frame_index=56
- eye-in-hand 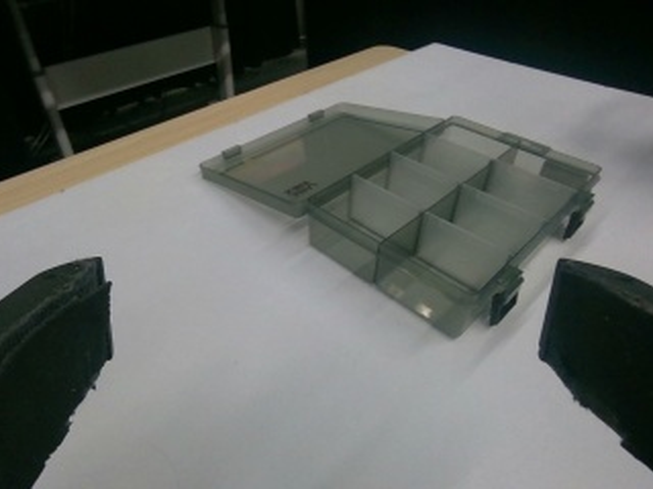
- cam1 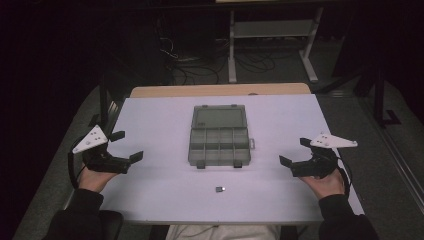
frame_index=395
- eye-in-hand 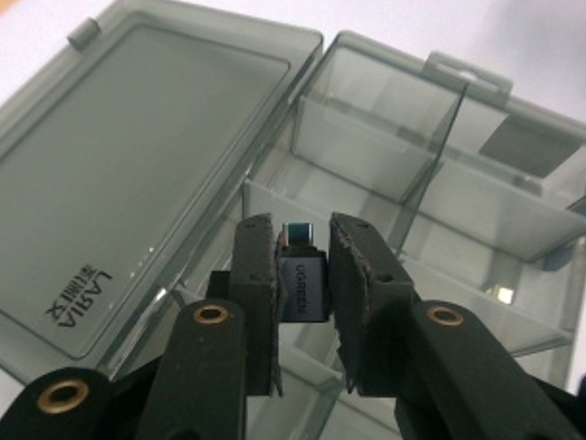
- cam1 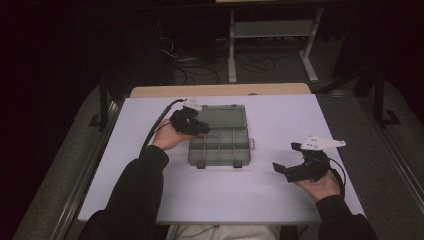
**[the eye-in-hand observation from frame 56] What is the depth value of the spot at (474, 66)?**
Its depth is about 63.1cm.

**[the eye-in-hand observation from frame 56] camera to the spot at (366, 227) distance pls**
Looks like 35.4cm.

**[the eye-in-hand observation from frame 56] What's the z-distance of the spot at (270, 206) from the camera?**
The depth is 35.3cm.

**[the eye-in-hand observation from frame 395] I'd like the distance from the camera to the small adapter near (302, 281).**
It's about 9.1cm away.

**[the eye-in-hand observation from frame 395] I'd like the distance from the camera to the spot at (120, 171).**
I'd estimate 20.4cm.

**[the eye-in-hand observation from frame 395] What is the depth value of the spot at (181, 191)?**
Somewhere near 20.2cm.

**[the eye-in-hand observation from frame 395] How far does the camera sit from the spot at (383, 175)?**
The depth is 19.9cm.

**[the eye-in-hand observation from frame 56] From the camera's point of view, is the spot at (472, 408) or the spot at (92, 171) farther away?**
The more distant is the spot at (92, 171).

